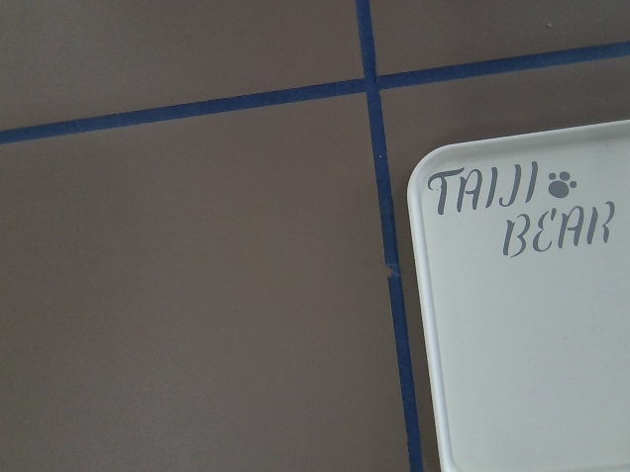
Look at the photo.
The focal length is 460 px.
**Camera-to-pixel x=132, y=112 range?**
34.3 centimeters

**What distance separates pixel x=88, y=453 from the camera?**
36.5 centimeters

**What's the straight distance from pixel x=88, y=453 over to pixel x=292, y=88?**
32.7 centimeters

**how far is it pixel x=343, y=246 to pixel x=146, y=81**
19.0 centimeters

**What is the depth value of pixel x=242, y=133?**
34.0 centimeters

